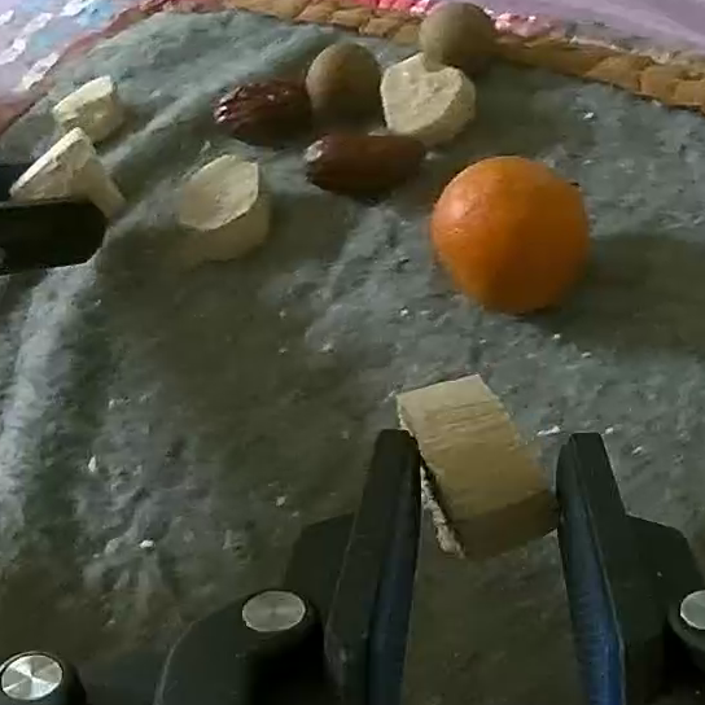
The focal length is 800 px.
**Question:** If the tan chunk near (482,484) were moved to exactly where the orange near (512,220) is, would it look bigger in the photo?
**Answer:** no

**Question:** Cutting a taut straight cable from the camera to each object, which object, the tan chunk or the orange near (512,220), gets the shorter cable?
**Answer:** the tan chunk

